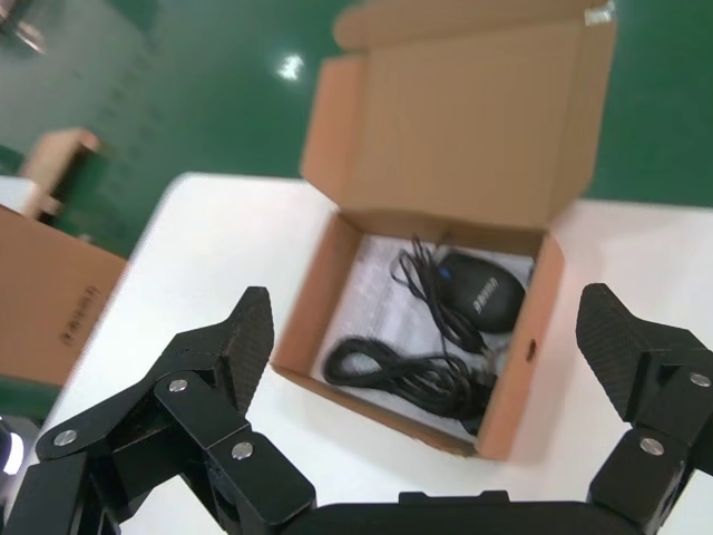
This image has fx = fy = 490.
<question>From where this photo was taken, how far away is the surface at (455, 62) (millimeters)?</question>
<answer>It's 458 mm away.</answer>
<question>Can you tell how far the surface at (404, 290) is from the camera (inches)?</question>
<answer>About 19.3 in.</answer>
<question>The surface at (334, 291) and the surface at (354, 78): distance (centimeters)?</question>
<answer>My estimate is 23.0 cm.</answer>
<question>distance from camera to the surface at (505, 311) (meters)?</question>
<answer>0.391 m, roughly.</answer>
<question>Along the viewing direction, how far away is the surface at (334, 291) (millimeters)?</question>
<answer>It's about 534 mm away.</answer>
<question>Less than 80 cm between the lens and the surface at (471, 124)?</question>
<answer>Yes.</answer>
